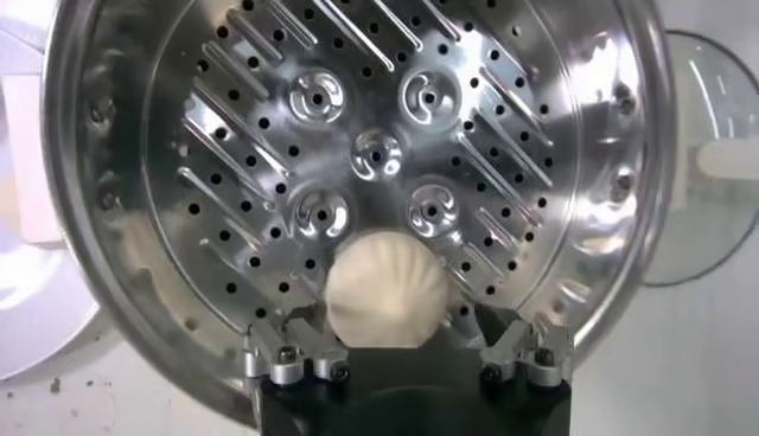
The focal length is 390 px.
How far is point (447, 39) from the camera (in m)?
0.253
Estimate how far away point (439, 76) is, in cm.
25.4
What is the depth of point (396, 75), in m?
0.249
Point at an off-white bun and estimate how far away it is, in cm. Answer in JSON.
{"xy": [386, 293], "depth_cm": 21.5}
